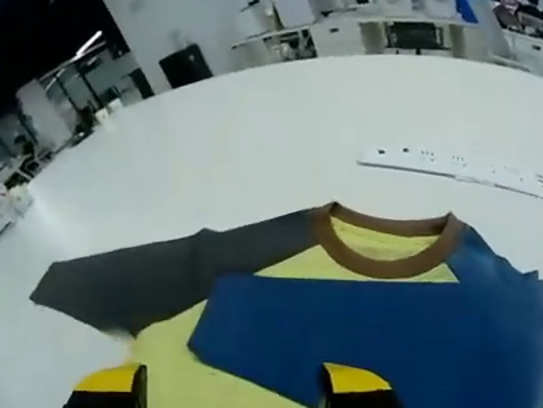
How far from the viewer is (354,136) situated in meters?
0.396

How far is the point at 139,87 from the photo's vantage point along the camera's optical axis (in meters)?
3.160

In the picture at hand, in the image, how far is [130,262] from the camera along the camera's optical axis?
1.063 feet

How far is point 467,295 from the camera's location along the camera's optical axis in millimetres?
172

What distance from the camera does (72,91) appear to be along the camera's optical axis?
12.740 feet

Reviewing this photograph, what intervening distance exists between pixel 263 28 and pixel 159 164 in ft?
7.005

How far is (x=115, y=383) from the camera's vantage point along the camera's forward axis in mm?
67

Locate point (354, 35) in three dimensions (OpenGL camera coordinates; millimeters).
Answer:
(651, 1273, -1784)

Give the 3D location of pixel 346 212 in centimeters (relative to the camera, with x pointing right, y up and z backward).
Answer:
(7.5, -0.7, -27.8)

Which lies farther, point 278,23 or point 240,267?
point 278,23

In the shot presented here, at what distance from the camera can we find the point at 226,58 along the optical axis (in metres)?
2.608

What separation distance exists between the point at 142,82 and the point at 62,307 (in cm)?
351.6

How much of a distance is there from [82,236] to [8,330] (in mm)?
230

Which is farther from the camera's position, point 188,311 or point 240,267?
point 240,267

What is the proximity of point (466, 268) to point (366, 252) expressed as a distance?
0.303 ft

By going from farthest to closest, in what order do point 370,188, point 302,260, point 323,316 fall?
point 370,188
point 302,260
point 323,316

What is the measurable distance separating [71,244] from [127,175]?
0.660ft

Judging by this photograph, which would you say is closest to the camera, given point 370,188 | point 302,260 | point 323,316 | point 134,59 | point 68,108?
point 323,316

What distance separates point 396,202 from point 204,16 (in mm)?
2887

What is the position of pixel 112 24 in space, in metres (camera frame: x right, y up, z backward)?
(-1.731, 2.236, -2.471)

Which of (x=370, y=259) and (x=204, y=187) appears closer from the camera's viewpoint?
(x=370, y=259)

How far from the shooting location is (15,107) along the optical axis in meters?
3.337

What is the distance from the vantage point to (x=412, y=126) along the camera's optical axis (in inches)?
15.03
